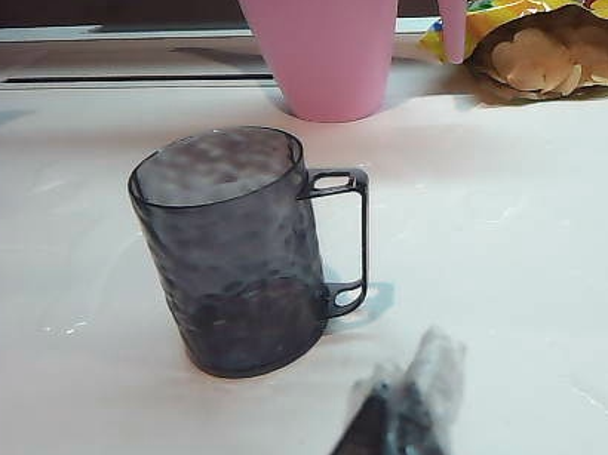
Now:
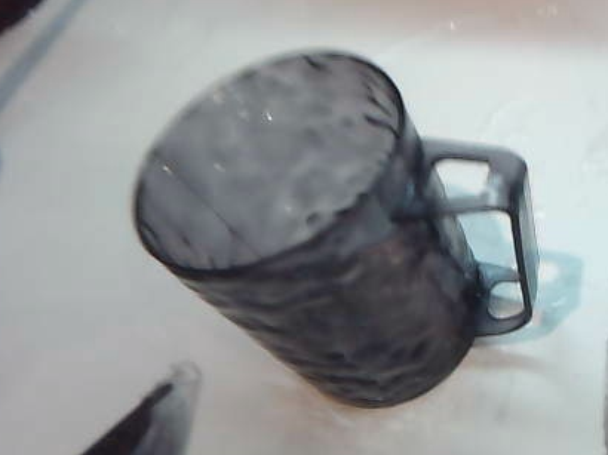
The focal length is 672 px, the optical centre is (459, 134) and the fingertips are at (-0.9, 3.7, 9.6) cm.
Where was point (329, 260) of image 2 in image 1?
[241, 210]
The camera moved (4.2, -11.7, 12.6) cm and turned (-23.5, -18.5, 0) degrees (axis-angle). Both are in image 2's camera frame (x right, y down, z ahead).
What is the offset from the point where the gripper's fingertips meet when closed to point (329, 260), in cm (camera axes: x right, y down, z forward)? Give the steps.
In image 1: (241, 210)
Lens distortion: small
With the camera's turn undone = (241, 210) rotated by (23.5, 18.5, 0) degrees = (464, -71)
Shift in y = -71 − 260 = -331 px
Pixels from centre = -71 − 134 = -205 px
Depth = (focal length × move down − pixels from centre × move ahead) / shift = (672 × (-11.7) − (-205) × 12.6) / (-331) = (-7862.4 − (-2583)) / (-331) = -5279.4 / (-331) = 15.9 cm
Right of the camera = (x − centre x) × depth / focal length = (329 − 459) × 15.9 / 672 = -3.1 cm
Down from the camera = (y − centre y) × depth / focal length = (260 − 134) × 15.9 / 672 = 3.0 cm
From the fingertips = (right, down, depth) − fingertips = (-3.1, 3.0, 15.9) − (-0.9, 3.7, 9.6) = (-2.2, -0.7, 6.3) cm
Between the fingers? no
